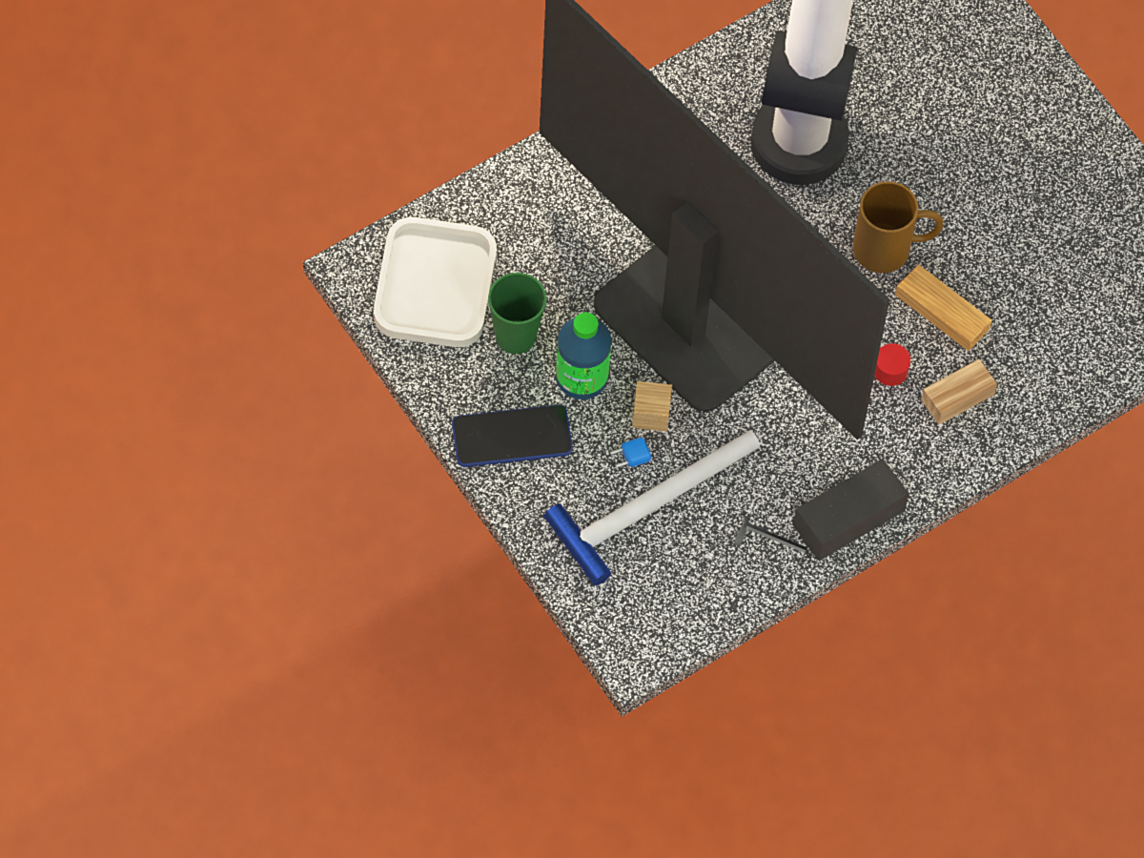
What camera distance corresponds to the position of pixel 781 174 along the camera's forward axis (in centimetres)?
567.3

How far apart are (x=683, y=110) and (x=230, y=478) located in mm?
1393

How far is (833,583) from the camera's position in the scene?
545.3 cm

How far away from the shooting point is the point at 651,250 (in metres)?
5.630

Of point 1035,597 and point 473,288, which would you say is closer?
point 473,288

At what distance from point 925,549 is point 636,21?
0.969m

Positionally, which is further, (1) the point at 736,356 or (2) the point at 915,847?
(2) the point at 915,847

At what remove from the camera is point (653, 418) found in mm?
5500

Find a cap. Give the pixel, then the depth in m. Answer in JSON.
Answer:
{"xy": [892, 364], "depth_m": 5.543}

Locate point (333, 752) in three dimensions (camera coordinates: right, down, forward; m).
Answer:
(-0.333, 0.452, 6.177)

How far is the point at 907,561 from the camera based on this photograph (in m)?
6.335

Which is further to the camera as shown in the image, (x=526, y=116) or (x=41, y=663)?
(x=526, y=116)

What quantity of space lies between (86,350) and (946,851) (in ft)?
4.744

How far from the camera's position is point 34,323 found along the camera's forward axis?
6462 millimetres

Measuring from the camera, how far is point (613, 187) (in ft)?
18.081

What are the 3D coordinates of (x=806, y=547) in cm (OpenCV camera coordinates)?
(28.9, 14.6, 545.3)

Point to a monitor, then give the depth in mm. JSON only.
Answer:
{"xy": [708, 236], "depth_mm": 5332}

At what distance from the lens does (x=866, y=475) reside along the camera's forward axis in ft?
17.893

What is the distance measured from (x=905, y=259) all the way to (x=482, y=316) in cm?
54.5
